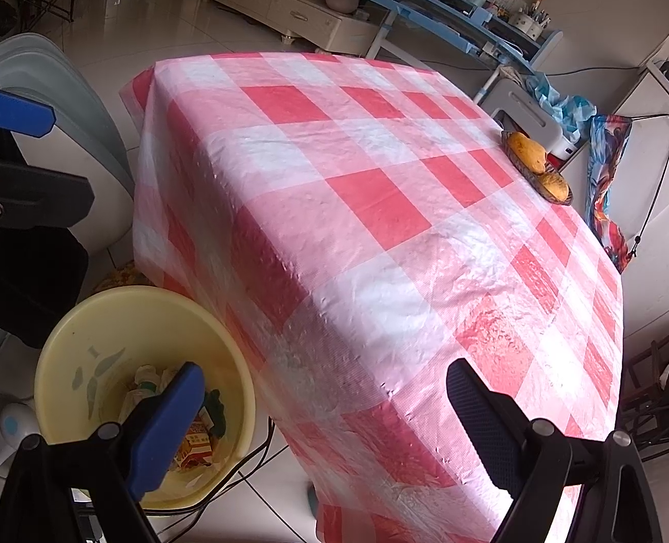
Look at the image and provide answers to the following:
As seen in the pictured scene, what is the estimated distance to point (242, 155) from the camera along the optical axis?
0.166 m

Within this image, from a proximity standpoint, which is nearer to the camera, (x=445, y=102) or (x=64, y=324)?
(x=64, y=324)

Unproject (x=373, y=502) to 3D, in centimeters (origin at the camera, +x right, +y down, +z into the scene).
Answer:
(3.3, 18.5, 20.3)

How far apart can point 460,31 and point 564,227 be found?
0.926 m

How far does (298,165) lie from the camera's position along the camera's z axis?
0.596 ft

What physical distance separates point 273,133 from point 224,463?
0.267 meters

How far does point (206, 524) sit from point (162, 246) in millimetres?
430

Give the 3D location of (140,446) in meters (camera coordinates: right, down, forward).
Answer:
(-0.048, 0.044, 0.059)

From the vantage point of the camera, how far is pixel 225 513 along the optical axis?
1.213 feet

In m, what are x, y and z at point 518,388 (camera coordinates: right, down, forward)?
(0.110, 0.069, 0.156)

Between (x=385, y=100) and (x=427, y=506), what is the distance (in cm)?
36.1

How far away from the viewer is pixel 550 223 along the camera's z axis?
1.064ft

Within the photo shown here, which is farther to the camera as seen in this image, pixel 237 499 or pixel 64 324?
pixel 237 499

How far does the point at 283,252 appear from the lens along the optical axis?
14.6 centimetres

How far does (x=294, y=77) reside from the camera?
254mm

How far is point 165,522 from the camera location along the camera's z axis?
0.321 m

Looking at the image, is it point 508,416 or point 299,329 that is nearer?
point 508,416

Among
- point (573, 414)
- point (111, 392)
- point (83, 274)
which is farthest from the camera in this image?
point (111, 392)

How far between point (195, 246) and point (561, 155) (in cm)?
129.1

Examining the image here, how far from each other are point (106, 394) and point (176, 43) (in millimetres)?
1633

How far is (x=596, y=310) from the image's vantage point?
0.874 feet

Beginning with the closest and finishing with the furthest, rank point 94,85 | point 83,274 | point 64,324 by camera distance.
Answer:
point 64,324 < point 83,274 < point 94,85

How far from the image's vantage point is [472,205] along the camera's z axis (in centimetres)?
24.7
